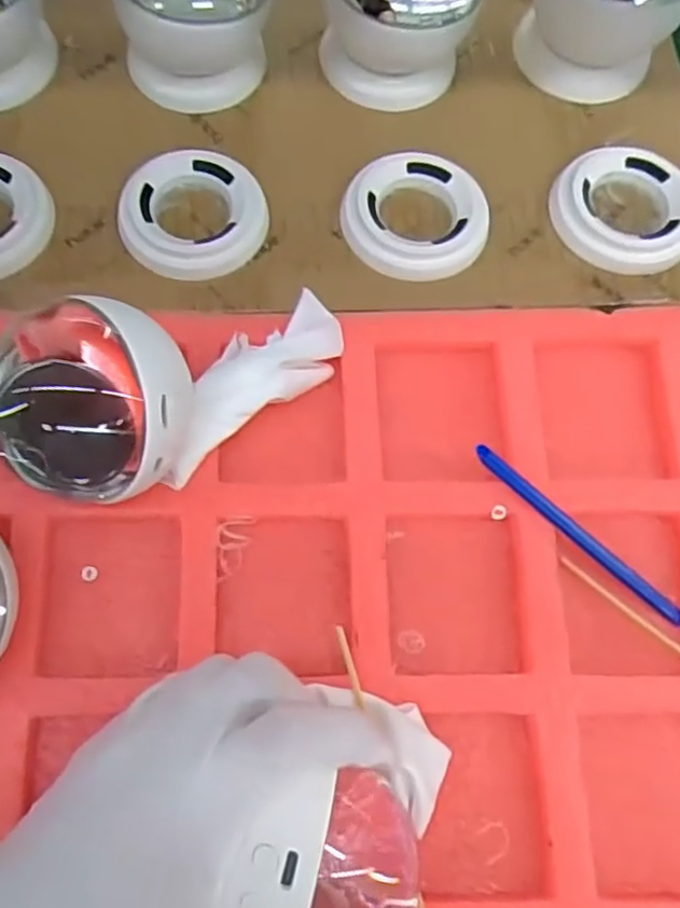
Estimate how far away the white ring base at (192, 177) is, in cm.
34.7
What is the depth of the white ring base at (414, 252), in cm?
35.1
